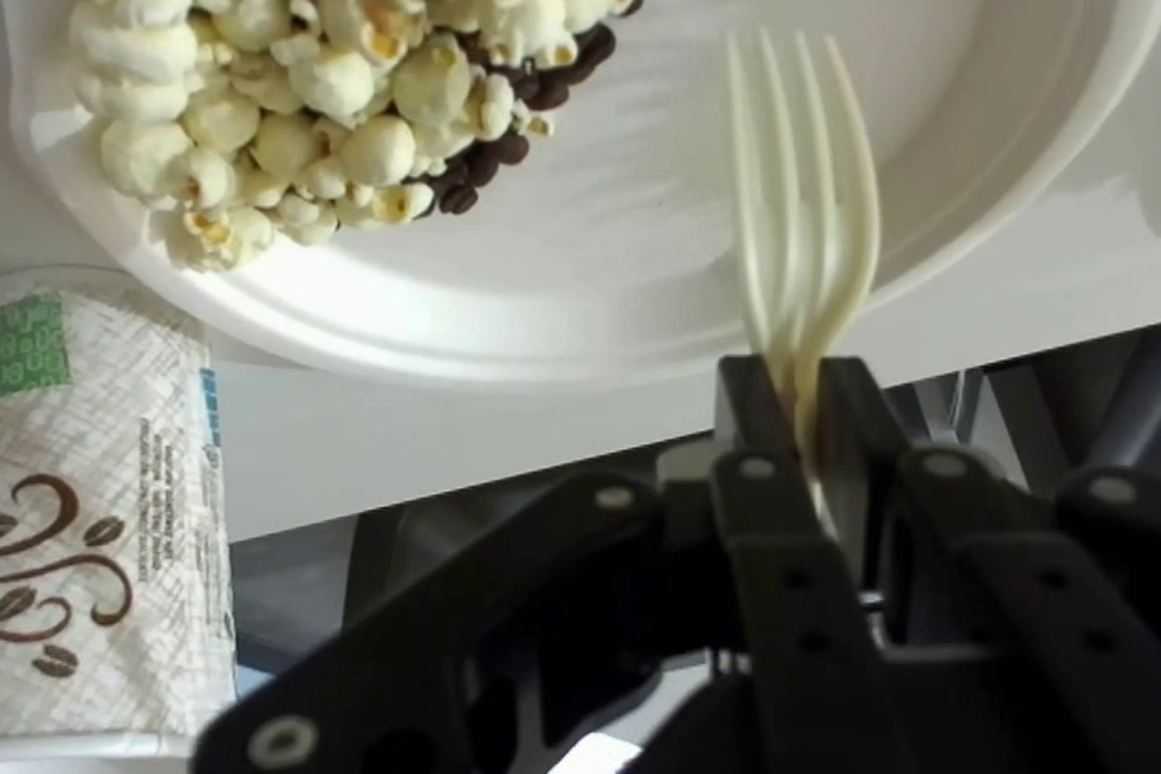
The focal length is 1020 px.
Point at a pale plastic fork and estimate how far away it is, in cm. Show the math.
Position in the image: (807, 215)
Edge pixels: (736, 258), (879, 251)
Size in pixels = sqrt((879 - 736)^2 + (258 - 251)^2) = 143 px
True size: about 2.4 cm
Depth = focal length * true size / size in pixels = 1020 * 2.4 / 143 = 17.1 cm
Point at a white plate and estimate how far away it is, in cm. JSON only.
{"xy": [1125, 63], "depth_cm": 20.7}
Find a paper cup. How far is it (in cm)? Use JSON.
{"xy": [38, 533], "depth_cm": 20.7}
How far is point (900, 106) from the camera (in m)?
0.238
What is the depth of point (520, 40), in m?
0.164
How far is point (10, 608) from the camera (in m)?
0.197
